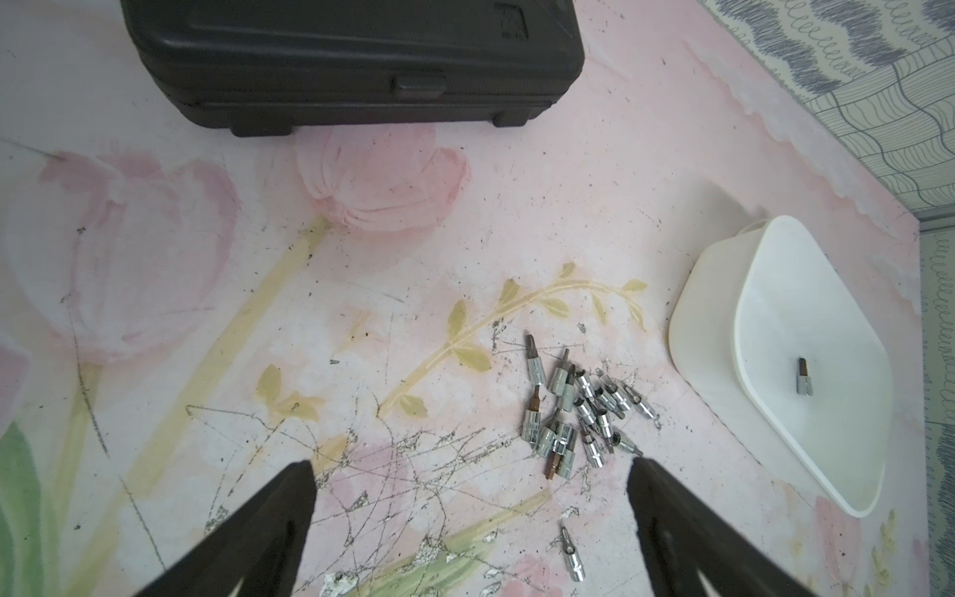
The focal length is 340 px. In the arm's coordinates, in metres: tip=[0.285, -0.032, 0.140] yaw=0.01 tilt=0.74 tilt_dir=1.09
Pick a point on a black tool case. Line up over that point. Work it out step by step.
Black tool case: pixel (260, 67)
Going straight down, the gripper lands at: (394, 413)
Gap right in the image ~ -0.074 m
Gap up in the image ~ 0.147 m
Image right, in the arm's axes = (cos(yaw), sin(yaw)) = (cos(0.01), sin(0.01)) = (1.000, 0.010)
Image up, in the arm's axes = (-sin(yaw), cos(yaw)) = (-0.010, 1.000)
Move = gap right * image right + gap up * image up = -0.074 * (1.000, 0.010) + 0.147 * (-0.010, 1.000) = (-0.075, 0.146) m
Target = tip + move = (0.285, -0.032) + (-0.075, 0.146) = (0.210, 0.114) m
Distance to move = sqrt((-0.075)**2 + 0.146**2) = 0.164 m
Lined up before the move (within 0.02 m)? 0.164 >= 0.02, so no
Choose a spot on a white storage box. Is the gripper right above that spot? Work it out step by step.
White storage box: pixel (767, 309)
Going straight down, the gripper lands at: (394, 413)
Gap right in the image ~ 0.397 m
Gap up in the image ~ 0.075 m
Image right, in the arm's axes = (cos(yaw), sin(yaw)) = (cos(0.01), sin(0.01)) = (1.000, 0.010)
Image up, in the arm's axes = (-sin(yaw), cos(yaw)) = (-0.010, 1.000)
Move = gap right * image right + gap up * image up = 0.397 * (1.000, 0.010) + 0.075 * (-0.010, 1.000) = (0.396, 0.079) m
Target = tip + move = (0.285, -0.032) + (0.396, 0.079) = (0.681, 0.047) m
Distance to move = sqrt(0.396**2 + 0.079**2) = 0.404 m
Lined up (within 0.02 m)? 0.404 >= 0.02, so no
